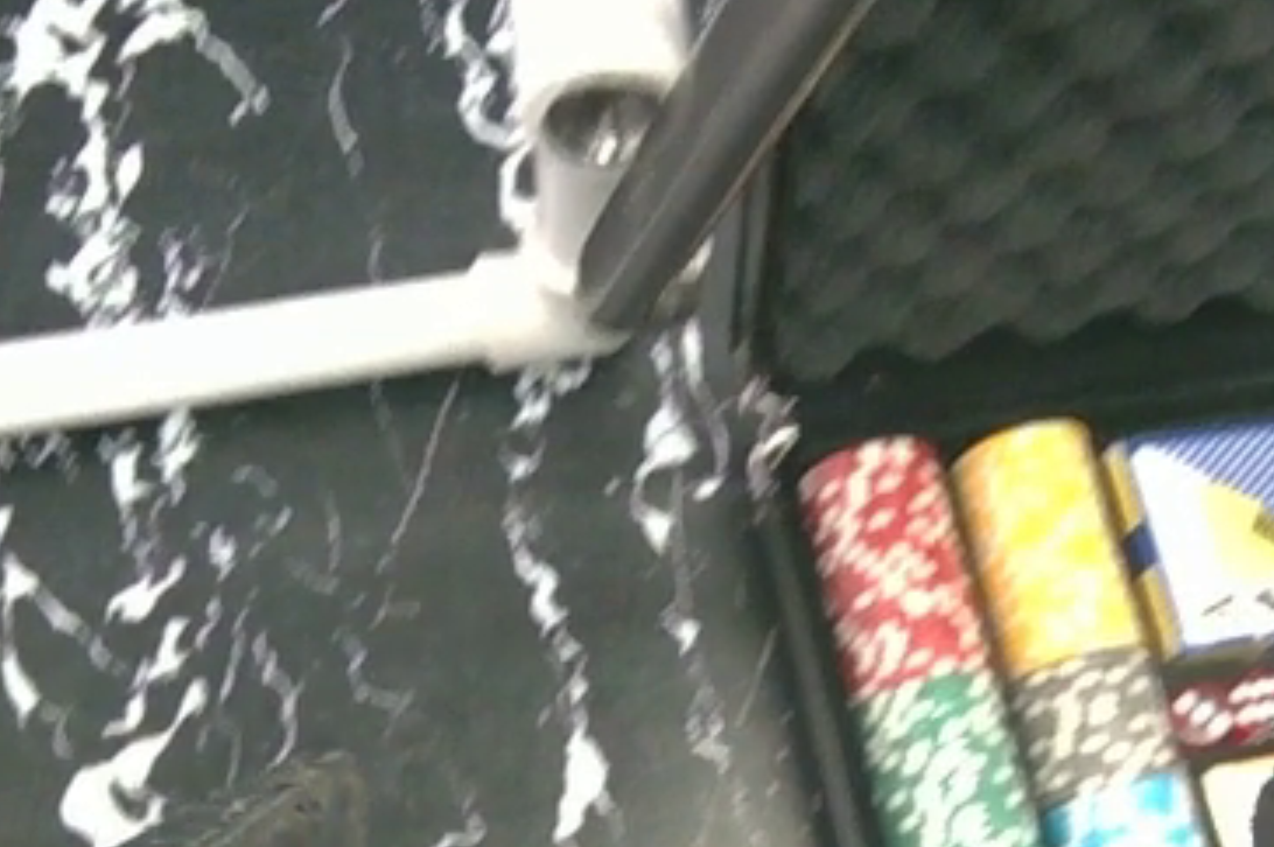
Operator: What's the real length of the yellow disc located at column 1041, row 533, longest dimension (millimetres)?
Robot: 66 mm.
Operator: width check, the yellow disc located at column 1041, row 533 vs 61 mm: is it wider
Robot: Nope.
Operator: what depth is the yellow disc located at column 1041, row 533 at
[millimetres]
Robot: 413 mm.
